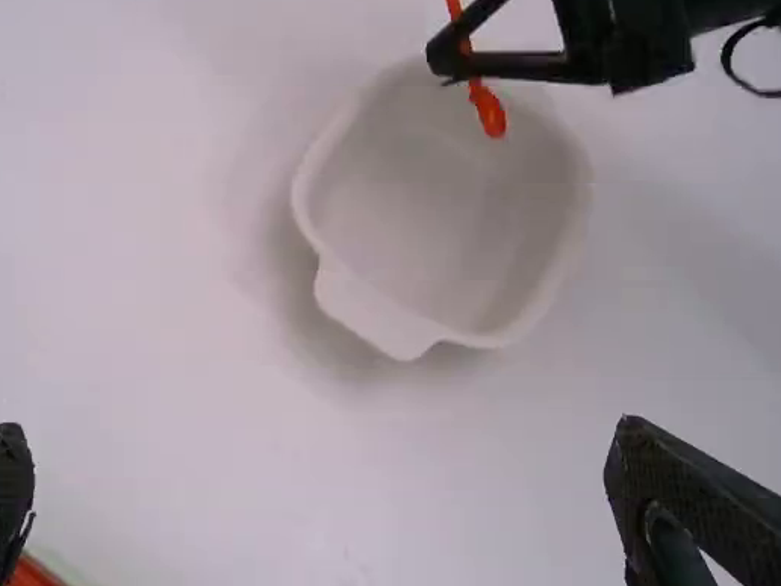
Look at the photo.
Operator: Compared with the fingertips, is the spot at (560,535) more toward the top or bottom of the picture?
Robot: bottom
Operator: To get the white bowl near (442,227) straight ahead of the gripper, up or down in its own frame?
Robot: down
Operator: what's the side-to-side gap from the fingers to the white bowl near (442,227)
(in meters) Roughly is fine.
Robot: right: 0.07 m
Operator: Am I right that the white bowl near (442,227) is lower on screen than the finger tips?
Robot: no
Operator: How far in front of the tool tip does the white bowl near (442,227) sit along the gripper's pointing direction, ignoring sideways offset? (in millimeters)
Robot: 249 mm
